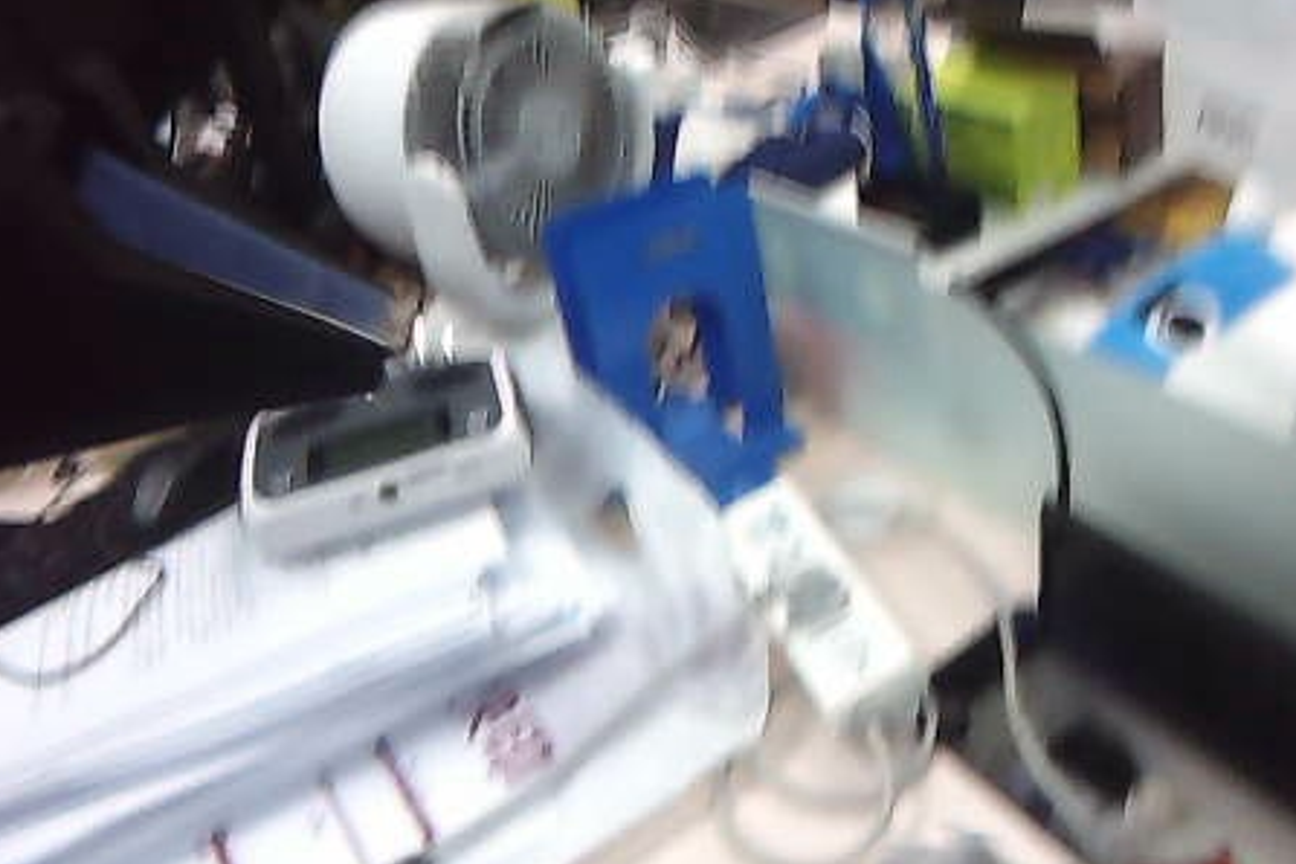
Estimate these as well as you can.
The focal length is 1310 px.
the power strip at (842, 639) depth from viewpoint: 73 cm
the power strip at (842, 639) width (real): 6 cm
